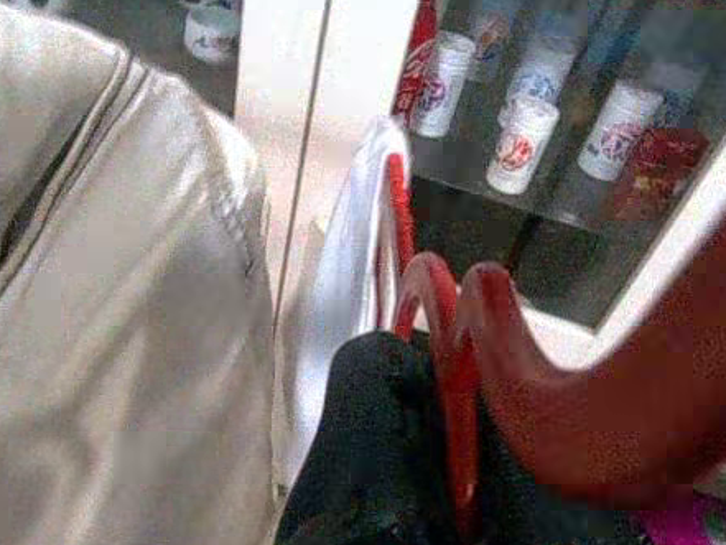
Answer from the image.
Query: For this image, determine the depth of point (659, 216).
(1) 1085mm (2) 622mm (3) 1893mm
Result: 2
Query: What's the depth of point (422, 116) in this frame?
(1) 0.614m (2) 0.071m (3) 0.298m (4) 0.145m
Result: 1
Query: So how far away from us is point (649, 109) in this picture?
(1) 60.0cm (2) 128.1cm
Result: 1
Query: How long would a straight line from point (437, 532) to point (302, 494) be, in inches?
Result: 0.5in
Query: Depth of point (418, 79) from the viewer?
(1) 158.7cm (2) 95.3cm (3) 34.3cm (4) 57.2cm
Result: 4
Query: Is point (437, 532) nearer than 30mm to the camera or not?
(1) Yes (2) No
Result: 2
